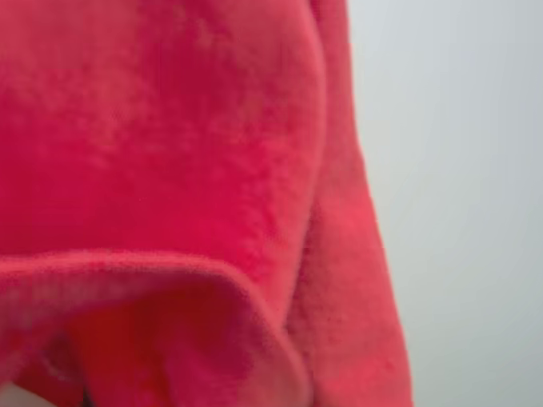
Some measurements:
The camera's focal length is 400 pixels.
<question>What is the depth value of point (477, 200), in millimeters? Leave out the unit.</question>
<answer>567</answer>
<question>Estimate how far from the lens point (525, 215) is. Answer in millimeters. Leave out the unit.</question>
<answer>557</answer>
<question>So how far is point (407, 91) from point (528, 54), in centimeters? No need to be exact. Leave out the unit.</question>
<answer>13</answer>
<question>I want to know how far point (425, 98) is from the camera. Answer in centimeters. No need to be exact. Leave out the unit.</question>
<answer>56</answer>
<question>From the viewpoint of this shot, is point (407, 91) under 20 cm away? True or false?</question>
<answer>false</answer>
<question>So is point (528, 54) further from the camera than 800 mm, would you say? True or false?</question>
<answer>false</answer>
